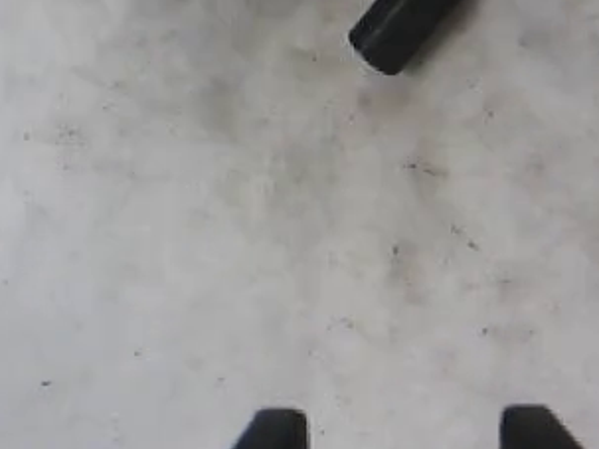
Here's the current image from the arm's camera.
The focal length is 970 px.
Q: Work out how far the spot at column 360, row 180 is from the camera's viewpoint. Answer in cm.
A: About 28.3 centimetres from the camera.
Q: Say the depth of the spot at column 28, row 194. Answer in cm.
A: About 36.9 centimetres from the camera.
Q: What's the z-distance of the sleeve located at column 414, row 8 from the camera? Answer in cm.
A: Close to 25.5 centimetres.
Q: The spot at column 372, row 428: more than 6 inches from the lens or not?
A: yes
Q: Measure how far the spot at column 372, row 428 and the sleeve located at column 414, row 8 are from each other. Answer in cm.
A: 12.1 centimetres or so.
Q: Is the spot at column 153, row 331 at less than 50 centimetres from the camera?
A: yes
